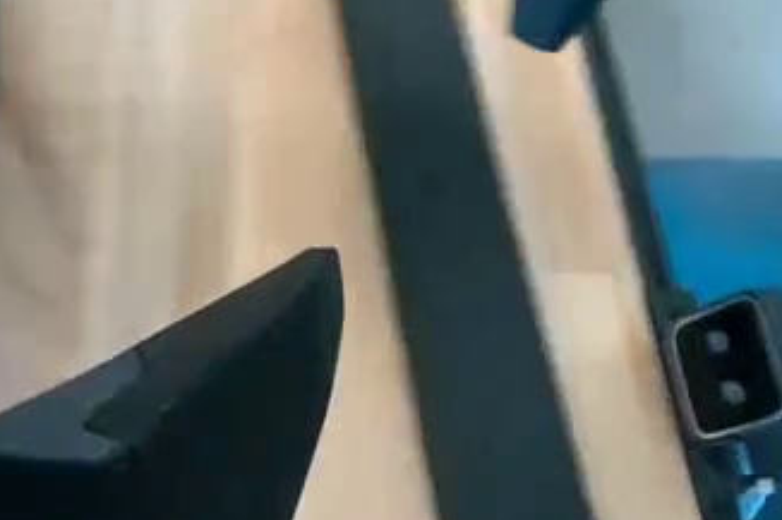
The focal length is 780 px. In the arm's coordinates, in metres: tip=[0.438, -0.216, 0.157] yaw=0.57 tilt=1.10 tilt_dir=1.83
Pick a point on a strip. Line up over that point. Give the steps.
Strip: pixel (425, 188)
Spot straight below the gripper: (252, 510)
Gap right in the picture ~ 0.040 m
Gap up in the picture ~ 0.116 m
Picture right, in the arm's axes = (cos(yaw), sin(yaw)) = (cos(0.57), sin(0.57)) = (0.842, 0.540)
Picture up, in the arm's axes = (-sin(yaw), cos(yaw)) = (-0.540, 0.842)
Move = gap right * picture right + gap up * picture up = 0.040 * (0.842, 0.540) + 0.116 * (-0.540, 0.842) = (-0.029, 0.119) m
New position = tip + move = (0.438, -0.216) + (-0.029, 0.119) = (0.409, -0.097) m
Length of the move = sqrt((-0.029)**2 + 0.119**2) = 0.122 m
Lined up already (within 0.02 m)? 0.122 >= 0.02, so no
